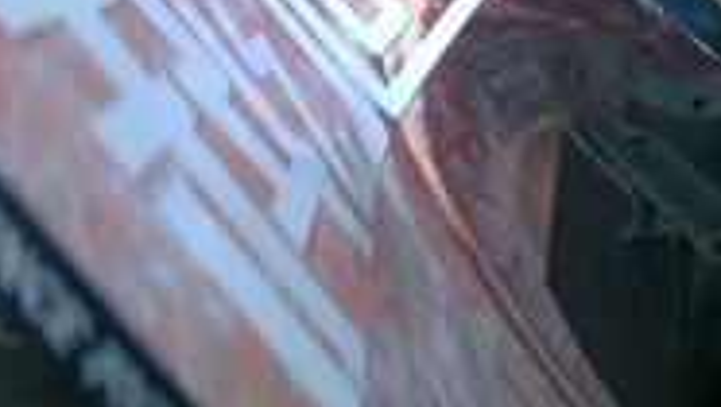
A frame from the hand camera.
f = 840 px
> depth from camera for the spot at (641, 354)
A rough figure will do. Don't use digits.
Eight centimetres.
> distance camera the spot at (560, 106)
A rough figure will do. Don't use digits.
Seventeen centimetres.
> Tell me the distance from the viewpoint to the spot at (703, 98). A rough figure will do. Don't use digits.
Fifteen centimetres.
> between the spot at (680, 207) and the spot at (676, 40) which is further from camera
The spot at (676, 40).
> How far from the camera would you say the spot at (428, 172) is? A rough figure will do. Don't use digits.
Fifteen centimetres.
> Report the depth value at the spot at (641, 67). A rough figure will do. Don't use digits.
Nineteen centimetres.
